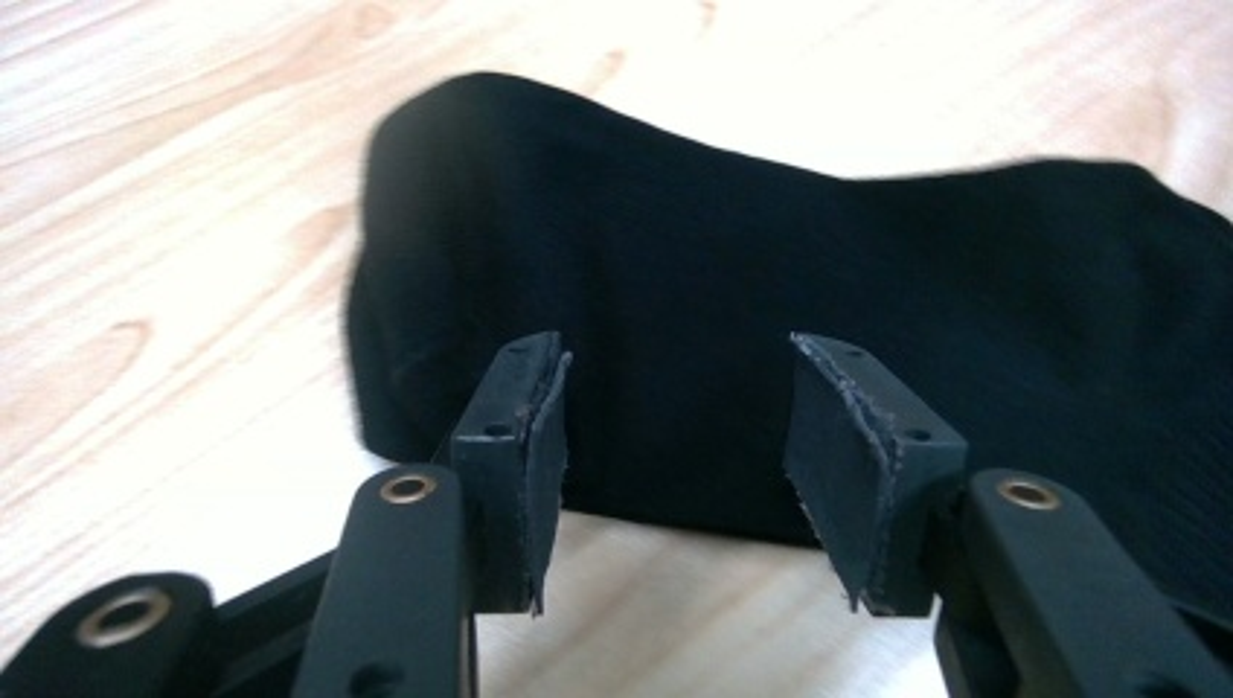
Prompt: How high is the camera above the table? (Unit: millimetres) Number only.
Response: 119

